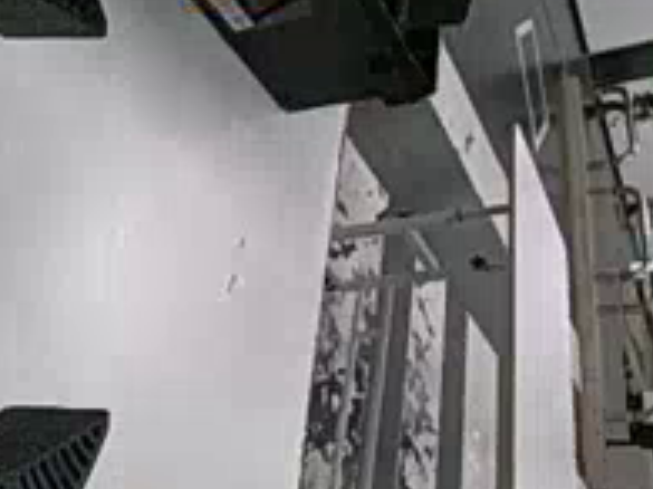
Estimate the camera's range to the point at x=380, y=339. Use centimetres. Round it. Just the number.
256
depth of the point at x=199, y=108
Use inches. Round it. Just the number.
22
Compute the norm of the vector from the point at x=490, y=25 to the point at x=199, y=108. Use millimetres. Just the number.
5150
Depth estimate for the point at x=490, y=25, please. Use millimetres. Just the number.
5304
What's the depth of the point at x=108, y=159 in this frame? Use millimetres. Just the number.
474
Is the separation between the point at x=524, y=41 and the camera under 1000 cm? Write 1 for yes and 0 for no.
1
